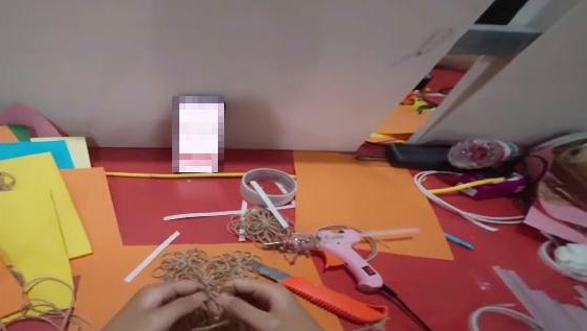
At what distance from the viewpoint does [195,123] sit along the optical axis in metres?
0.56

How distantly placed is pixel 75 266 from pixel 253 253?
22.9cm

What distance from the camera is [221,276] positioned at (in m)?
0.36

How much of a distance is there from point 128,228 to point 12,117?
32.1cm

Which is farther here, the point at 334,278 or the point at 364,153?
the point at 364,153

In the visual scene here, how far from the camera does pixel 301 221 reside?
506mm

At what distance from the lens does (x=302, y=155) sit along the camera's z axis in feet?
2.25

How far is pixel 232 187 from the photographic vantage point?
1.791ft

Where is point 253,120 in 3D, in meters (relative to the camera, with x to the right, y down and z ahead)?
(-0.072, -0.105, 0.612)

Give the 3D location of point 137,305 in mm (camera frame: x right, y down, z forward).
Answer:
(-123, 151, 228)

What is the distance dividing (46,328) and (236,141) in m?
0.51

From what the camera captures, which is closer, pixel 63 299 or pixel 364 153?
pixel 63 299

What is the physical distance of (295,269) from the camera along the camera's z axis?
0.42 metres

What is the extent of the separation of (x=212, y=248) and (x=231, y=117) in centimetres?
32.0

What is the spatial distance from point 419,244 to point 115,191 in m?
0.46

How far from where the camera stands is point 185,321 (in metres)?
0.30

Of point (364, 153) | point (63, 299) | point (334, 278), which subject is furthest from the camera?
point (364, 153)

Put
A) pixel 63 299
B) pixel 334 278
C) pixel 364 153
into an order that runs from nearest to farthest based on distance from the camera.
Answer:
1. pixel 63 299
2. pixel 334 278
3. pixel 364 153

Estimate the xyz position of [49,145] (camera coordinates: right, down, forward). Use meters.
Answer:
(-0.373, -0.050, 0.445)

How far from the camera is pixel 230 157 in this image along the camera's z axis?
2.095 feet

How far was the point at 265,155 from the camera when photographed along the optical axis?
0.66 metres

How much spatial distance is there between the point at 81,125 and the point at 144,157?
5.14 inches

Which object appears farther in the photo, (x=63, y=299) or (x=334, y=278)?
(x=334, y=278)
